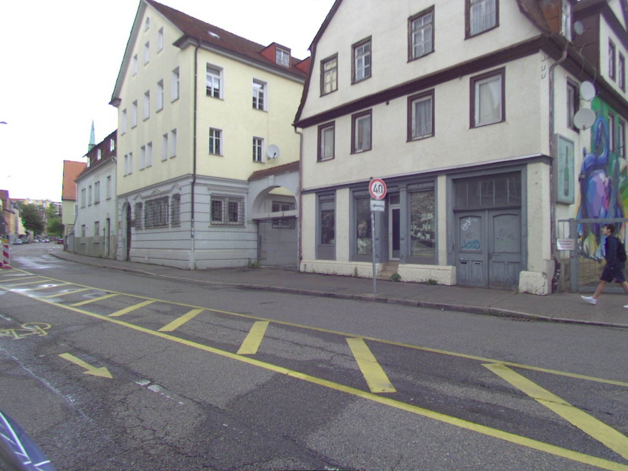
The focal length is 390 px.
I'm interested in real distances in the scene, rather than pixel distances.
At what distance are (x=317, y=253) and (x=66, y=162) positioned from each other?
187 feet

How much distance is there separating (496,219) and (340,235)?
6184 millimetres

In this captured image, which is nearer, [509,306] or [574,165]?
[509,306]

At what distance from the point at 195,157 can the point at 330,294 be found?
37.1ft

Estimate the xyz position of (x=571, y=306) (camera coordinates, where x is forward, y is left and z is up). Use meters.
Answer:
(8.63, -5.73, -1.55)

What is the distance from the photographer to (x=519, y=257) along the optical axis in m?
11.0

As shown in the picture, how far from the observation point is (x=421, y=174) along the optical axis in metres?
13.0

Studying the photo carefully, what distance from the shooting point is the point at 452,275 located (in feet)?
40.1

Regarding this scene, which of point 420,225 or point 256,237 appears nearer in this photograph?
point 420,225

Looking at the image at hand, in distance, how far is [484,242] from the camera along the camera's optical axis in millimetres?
11752

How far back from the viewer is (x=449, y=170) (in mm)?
12273

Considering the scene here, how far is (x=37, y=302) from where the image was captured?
9710mm

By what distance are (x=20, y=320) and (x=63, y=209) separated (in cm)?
5478

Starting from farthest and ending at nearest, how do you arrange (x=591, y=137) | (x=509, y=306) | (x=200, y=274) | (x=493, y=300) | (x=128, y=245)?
(x=128, y=245), (x=200, y=274), (x=591, y=137), (x=493, y=300), (x=509, y=306)

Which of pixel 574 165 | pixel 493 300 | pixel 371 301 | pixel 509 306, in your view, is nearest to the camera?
pixel 509 306

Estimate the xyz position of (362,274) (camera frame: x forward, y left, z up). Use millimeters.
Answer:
(14767, -1851, -1442)

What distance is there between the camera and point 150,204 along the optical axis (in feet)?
76.7

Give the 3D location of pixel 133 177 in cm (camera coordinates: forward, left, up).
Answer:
(2496, 1139, 354)

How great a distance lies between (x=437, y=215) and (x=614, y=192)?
765cm

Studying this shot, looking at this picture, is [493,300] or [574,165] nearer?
[493,300]

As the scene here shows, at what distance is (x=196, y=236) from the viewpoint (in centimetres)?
1929

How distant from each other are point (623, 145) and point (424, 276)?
10.0 metres

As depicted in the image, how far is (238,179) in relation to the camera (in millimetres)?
20664
